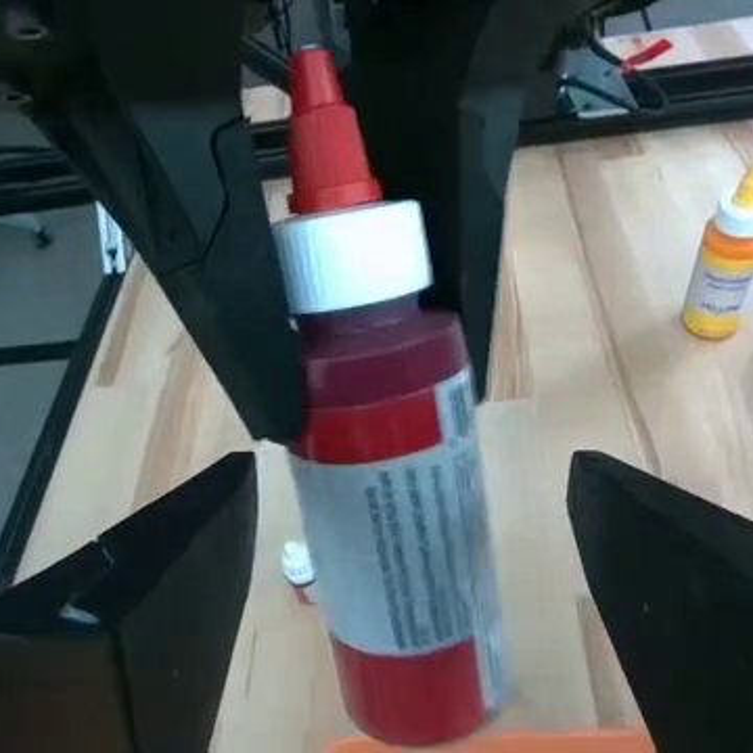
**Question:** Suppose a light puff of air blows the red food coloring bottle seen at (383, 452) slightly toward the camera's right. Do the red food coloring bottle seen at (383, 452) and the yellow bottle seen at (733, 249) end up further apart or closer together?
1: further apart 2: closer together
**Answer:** 2

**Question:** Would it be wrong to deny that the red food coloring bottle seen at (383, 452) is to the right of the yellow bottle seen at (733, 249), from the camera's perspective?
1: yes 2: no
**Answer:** 2

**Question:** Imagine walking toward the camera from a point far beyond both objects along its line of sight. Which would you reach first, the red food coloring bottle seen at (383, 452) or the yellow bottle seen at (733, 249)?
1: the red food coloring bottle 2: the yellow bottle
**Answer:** 2

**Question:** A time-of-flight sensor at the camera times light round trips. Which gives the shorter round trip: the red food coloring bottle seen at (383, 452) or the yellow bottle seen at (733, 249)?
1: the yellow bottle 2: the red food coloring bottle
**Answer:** 2

